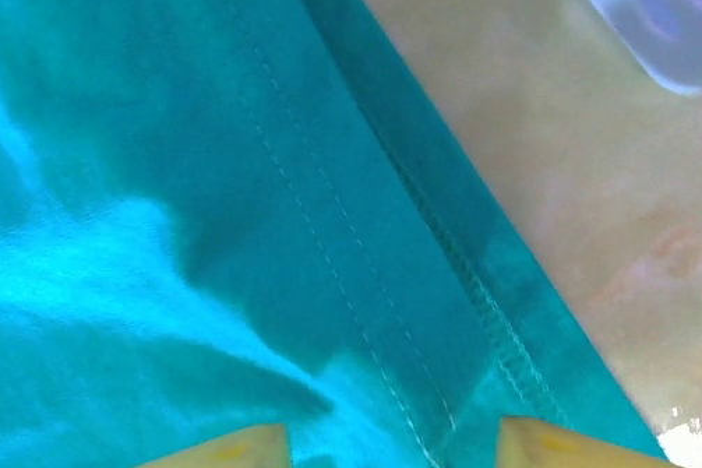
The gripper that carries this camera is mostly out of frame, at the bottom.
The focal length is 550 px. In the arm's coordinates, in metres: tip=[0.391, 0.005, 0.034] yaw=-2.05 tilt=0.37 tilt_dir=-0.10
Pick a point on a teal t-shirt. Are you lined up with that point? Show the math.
Teal t-shirt: at (143, 178)
Spot straight below the gripper: (393, 447)
Offset right in the image ≈ -0.041 m
Offset up in the image ≈ 0.047 m
Image right, in the arm's axes = (cos(yaw), sin(yaw)) = (cos(-2.05), sin(-2.05)) = (-0.461, -0.887)
Image up, in the arm's axes = (-sin(yaw), cos(yaw)) = (0.887, -0.461)
Move = offset right × image right + offset up × image up = -0.041 × (-0.461, -0.887) + 0.047 × (0.887, -0.461) = (0.061, 0.015) m
Target = tip + move = (0.391, 0.005) + (0.061, 0.015) = (0.452, 0.020) m
Distance to move = √(0.061² + 0.015²) = 0.063 m
Lined up (within 0.02 m)? 0.063 ≥ 0.02, so no
